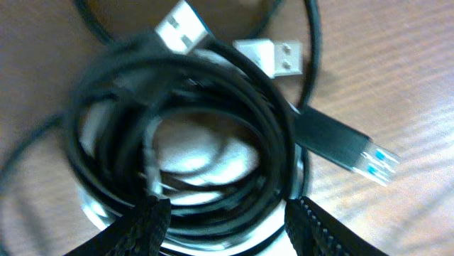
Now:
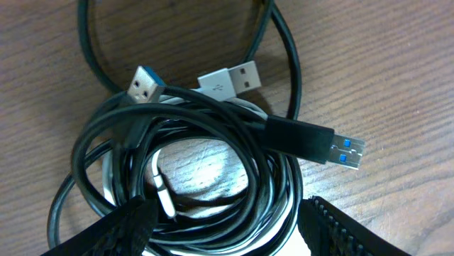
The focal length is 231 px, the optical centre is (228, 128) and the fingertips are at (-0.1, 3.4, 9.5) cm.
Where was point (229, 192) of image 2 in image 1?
[220, 178]
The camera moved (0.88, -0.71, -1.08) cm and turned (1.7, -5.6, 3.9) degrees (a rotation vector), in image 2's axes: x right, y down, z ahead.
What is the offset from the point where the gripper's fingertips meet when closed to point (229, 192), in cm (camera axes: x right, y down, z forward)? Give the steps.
Match in image 1: (220, 178)
Lens distortion: small
With the camera's turn undone = (220, 178) rotated by (-1.7, 5.6, -3.9) degrees = (246, 185)
Shift in x = 246 - 229 = 17 px
Pixels from centre = 246 - 228 = 18 px
Depth = (focal length * move right - pixels from centre * move ahead) / shift = (231 * 0.88 - 18 * (-1.08)) / 17 = (203.28 - (-19.44)) / 17 = 222.72 / 17 = 13.1 cm
Right of the camera = (x - centre x) * depth / focal length = (229 - 228) * 13.1 / 231 = 0.1 cm
Down from the camera = (y - centre y) * depth / focal length = (192 - 128) * 13.1 / 231 = 3.6 cm
From the fingertips = (right, down, depth) - fingertips = (0.1, 3.6, 13.1) - (-0.1, 3.4, 9.5) = (0.2, 0.2, 3.6) cm
Would the fingertips close on that exact spot? no
